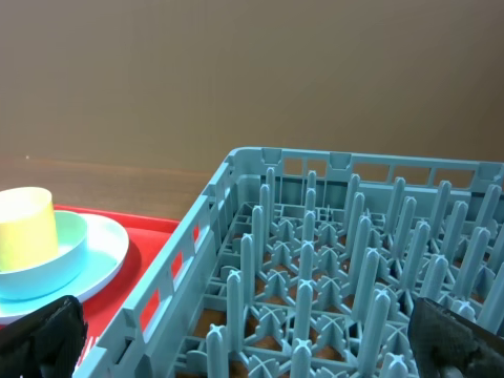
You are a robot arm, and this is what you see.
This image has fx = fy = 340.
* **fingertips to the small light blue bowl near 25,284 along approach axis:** 17.9 centimeters
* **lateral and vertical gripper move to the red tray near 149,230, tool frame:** left 13.5 centimeters, down 17.7 centimeters
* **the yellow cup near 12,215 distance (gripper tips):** 33.0 centimeters
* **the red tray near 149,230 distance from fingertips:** 39.8 centimeters
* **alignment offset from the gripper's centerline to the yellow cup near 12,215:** left 23.1 centimeters, down 9.2 centimeters
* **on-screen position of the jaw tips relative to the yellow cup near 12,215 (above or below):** below
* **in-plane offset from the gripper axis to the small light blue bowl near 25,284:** left 20.9 centimeters, down 14.4 centimeters
